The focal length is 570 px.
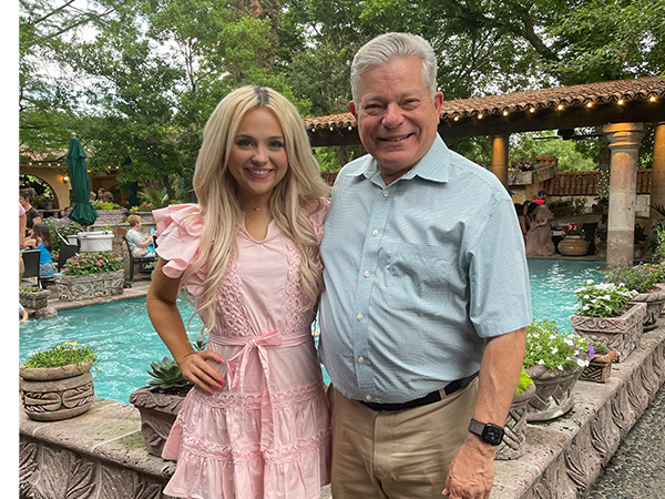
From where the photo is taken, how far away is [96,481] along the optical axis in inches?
111

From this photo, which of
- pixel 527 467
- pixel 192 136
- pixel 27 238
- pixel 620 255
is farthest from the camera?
pixel 192 136

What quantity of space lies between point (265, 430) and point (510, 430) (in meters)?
1.42

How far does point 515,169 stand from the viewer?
20.8m

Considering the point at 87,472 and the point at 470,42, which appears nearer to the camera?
the point at 87,472

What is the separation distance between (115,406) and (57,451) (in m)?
0.39

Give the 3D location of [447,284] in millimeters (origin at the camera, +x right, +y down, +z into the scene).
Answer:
(319, 97, 1574)

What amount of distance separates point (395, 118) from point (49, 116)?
62.6ft

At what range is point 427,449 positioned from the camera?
1643 millimetres

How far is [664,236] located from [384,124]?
981 centimetres

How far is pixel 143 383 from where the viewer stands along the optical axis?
6029 millimetres

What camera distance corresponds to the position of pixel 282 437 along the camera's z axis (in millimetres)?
1739

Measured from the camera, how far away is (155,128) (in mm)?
17217

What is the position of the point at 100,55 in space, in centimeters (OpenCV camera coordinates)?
(-705, -587, 1738)

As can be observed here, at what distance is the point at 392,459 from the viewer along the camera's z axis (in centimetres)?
165

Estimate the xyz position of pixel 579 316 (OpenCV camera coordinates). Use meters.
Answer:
(2.03, 0.55, 4.63)

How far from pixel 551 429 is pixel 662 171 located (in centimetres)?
1241

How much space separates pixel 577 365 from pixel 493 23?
57.4ft

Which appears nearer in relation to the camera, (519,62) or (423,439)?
(423,439)

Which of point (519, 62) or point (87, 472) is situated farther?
point (519, 62)

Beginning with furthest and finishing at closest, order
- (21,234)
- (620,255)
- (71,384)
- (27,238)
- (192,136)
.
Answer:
(192,136) → (620,255) → (27,238) → (21,234) → (71,384)

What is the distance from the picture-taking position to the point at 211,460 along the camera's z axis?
5.75ft

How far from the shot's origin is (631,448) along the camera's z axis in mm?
3855
